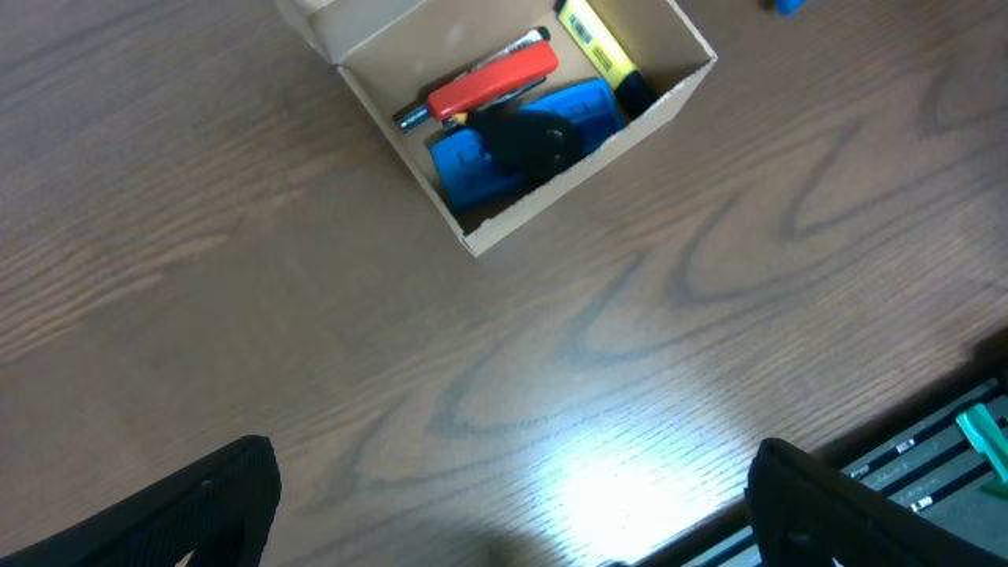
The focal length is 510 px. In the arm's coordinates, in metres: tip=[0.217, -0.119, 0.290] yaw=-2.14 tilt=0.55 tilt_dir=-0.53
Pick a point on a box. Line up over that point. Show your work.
Box: at (400, 44)
Going straight down, the gripper lands at: (514, 364)
Gap right in the picture ~ -0.075 m
Gap up in the picture ~ 0.211 m
Picture right, in the arm's axes = (cos(yaw), sin(yaw)) = (cos(-2.14), sin(-2.14)) = (-0.539, -0.842)
Picture up, in the arm's axes = (-sin(yaw), cos(yaw)) = (0.842, -0.539)
Move = gap right * picture right + gap up * picture up = -0.075 * (-0.539, -0.842) + 0.211 * (0.842, -0.539) = (0.218, -0.051) m
Goal = tip + move = (0.217, -0.119) + (0.218, -0.051) = (0.435, -0.170) m
Length of the move = sqrt(0.218**2 + (-0.051)**2) = 0.224 m
Lined up already (within 0.02 m)? 0.224 >= 0.02, so no
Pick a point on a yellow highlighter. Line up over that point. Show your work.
Yellow highlighter: at (586, 29)
Going straight down, the gripper lands at: (514, 364)
Gap right in the picture ~ 0.054 m
Gap up in the picture ~ 0.257 m
Picture right, in the arm's axes = (cos(yaw), sin(yaw)) = (cos(-2.14), sin(-2.14)) = (-0.539, -0.842)
Picture up, in the arm's axes = (-sin(yaw), cos(yaw)) = (0.842, -0.539)
Move = gap right * picture right + gap up * picture up = 0.054 * (-0.539, -0.842) + 0.257 * (0.842, -0.539) = (0.187, -0.184) m
Goal = tip + move = (0.217, -0.119) + (0.187, -0.184) = (0.404, -0.303) m
Length of the move = sqrt(0.187**2 + (-0.184)**2) = 0.262 m
Lined up already (within 0.02 m)? 0.262 >= 0.02, so no
